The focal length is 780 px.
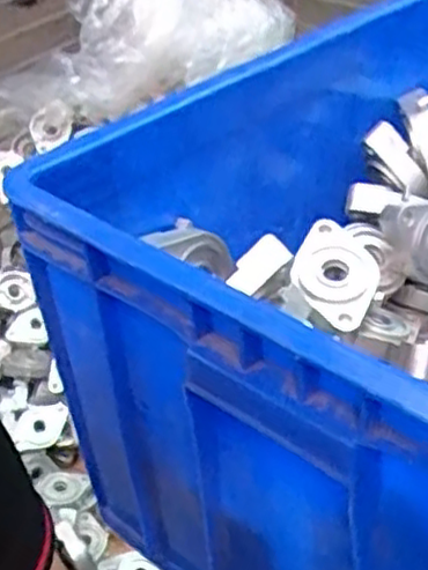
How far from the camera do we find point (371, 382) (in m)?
0.28

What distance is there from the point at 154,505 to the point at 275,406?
0.733 feet

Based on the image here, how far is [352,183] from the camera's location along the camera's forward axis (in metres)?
0.65

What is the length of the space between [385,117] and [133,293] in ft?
1.12

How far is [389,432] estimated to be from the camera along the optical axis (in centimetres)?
31.0

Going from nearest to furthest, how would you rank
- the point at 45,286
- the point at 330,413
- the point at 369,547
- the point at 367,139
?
the point at 330,413 < the point at 369,547 < the point at 45,286 < the point at 367,139

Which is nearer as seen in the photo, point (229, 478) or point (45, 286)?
point (229, 478)

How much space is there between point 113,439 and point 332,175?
0.29m

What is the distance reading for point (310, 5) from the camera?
4.313ft

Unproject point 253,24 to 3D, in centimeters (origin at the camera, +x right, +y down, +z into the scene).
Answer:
(6.3, -40.2, 127.6)

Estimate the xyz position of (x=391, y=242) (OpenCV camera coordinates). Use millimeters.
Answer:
(141, -33, 625)

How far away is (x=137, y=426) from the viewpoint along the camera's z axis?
48.1 cm

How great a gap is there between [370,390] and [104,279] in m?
0.17

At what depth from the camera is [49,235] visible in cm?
43.0

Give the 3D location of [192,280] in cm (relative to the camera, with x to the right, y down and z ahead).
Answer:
(-0.9, -0.2, 34.6)

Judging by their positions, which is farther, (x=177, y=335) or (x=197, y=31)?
(x=197, y=31)

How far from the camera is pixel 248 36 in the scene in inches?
49.68

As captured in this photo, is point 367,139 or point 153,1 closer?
point 367,139

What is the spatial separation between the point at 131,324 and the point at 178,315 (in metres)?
0.04

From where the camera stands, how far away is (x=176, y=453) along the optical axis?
460mm

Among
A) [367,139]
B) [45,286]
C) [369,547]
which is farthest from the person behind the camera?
[367,139]

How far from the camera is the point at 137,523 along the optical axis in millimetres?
560
